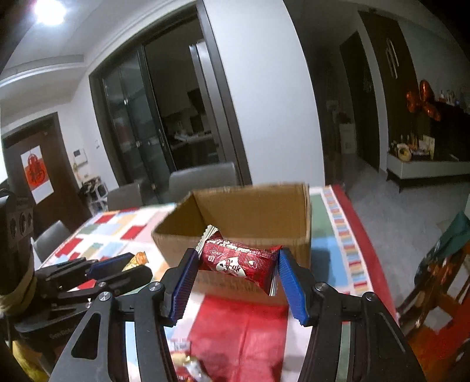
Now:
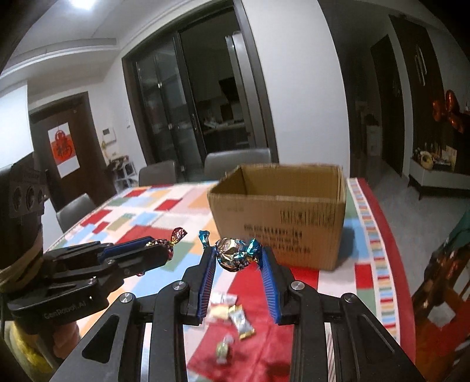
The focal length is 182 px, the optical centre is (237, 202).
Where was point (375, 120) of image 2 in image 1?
[347, 118]
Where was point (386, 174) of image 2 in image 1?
[363, 171]
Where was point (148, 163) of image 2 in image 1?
[120, 184]
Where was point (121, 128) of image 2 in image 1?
[91, 148]
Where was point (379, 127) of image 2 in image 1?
[352, 124]
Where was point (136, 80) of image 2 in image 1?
[103, 98]
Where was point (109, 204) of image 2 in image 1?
[81, 231]
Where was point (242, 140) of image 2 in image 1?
[213, 151]
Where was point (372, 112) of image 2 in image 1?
[343, 110]
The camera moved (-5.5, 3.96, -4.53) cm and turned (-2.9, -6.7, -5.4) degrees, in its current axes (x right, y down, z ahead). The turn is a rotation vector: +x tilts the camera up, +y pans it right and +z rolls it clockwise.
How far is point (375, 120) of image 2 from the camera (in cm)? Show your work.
Same point in image 1: (347, 118)
Lens distortion: too large to triangulate
Depth by eye ≈ 241.2 cm
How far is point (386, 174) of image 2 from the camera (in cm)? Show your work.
Same point in image 1: (363, 171)
Lens distortion: too large to triangulate
Depth by eye ≈ 198.4 cm
